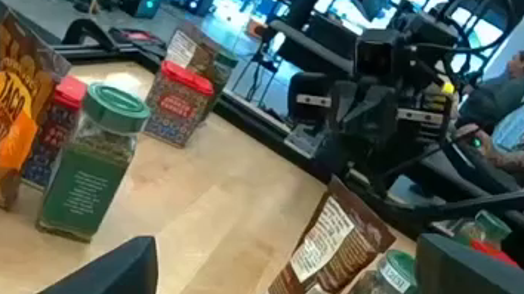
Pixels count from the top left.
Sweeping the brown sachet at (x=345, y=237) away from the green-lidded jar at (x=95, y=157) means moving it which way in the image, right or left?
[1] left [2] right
[2]
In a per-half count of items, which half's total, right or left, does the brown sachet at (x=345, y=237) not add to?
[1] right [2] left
[2]
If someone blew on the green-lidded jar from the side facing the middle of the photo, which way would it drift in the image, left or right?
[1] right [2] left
[2]
